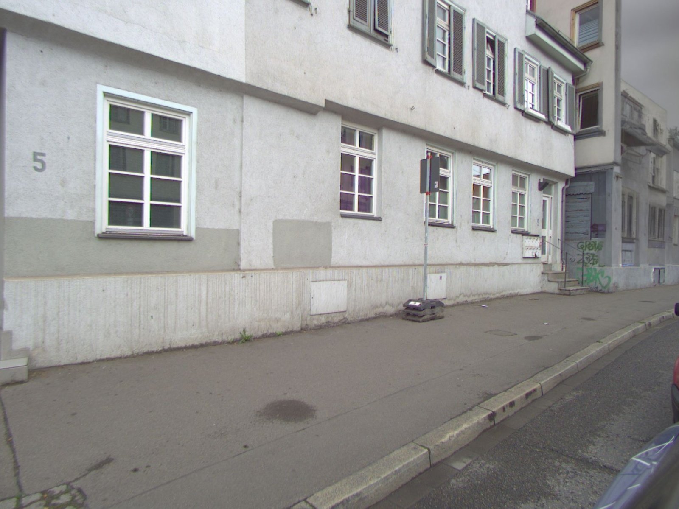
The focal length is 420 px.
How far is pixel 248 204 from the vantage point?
6.02 m

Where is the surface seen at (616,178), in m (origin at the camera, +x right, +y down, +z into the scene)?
(8.65, -2.30, 13.90)

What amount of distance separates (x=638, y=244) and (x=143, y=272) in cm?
1602

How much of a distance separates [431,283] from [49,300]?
22.7 feet

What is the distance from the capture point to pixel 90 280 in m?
4.46

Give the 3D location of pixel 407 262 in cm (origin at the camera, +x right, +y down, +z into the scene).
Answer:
(135, 15, 864)

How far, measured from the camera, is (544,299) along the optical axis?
36.6 feet

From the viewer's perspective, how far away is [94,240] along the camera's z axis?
182 inches

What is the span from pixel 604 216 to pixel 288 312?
40.0 ft

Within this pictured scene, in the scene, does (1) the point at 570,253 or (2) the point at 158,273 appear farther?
(1) the point at 570,253

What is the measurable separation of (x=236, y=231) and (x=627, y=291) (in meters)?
13.0

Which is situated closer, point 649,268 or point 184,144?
point 184,144

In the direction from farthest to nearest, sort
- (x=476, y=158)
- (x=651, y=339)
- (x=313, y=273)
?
(x=476, y=158), (x=651, y=339), (x=313, y=273)

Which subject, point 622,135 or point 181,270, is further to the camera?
point 622,135

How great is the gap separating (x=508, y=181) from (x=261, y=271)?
26.9ft

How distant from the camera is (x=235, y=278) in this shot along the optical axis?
5.74 m

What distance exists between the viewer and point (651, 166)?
48.4 feet

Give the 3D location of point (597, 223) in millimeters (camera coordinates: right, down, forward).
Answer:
(8291, -975, 14312)

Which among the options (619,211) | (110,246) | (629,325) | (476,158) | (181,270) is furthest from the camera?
(619,211)

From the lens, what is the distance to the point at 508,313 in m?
8.81

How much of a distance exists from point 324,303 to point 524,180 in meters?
8.37

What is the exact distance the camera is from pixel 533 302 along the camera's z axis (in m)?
10.5

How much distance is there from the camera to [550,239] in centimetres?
1400
